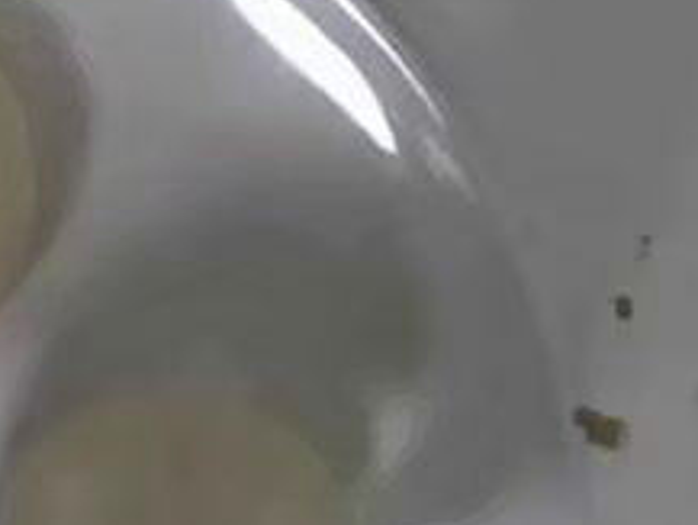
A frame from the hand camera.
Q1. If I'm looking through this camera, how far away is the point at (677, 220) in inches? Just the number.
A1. 11.2

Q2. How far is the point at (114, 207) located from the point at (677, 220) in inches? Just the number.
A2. 5.4

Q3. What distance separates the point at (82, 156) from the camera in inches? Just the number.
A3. 9.1

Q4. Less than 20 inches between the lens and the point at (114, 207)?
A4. yes

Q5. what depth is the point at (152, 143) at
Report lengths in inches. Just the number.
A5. 9.3

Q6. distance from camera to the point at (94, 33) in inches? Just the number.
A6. 9.1

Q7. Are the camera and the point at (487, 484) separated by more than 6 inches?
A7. yes

